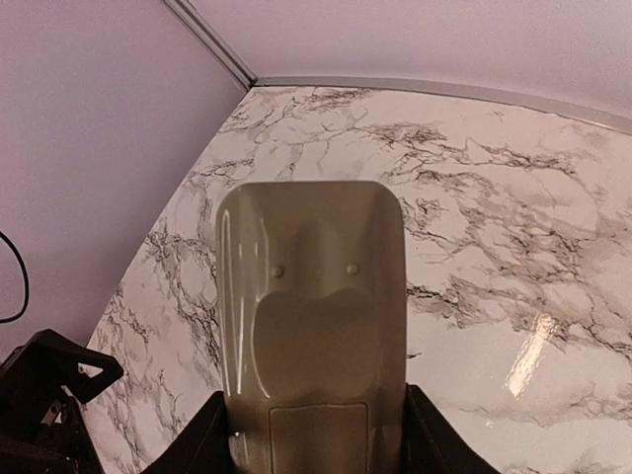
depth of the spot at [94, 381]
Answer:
7.9 in
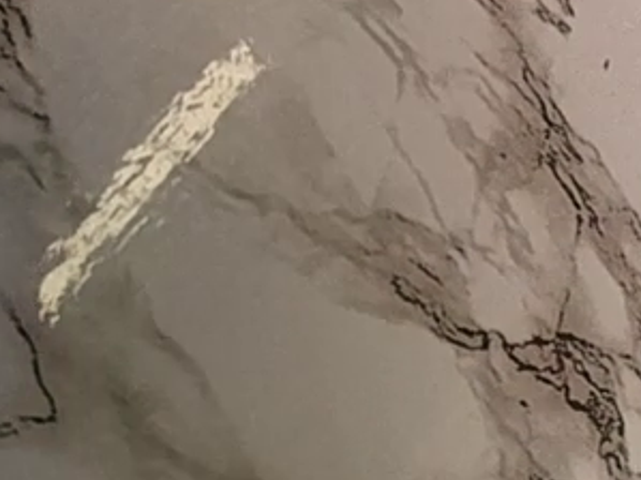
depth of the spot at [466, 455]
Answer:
4.4 in
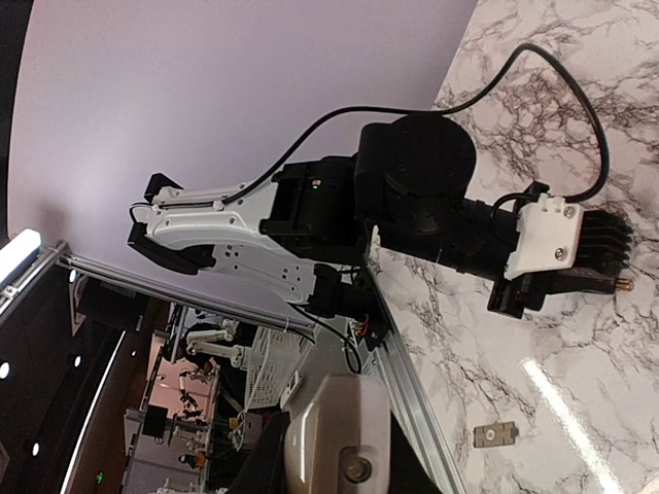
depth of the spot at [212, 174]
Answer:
28.5 in
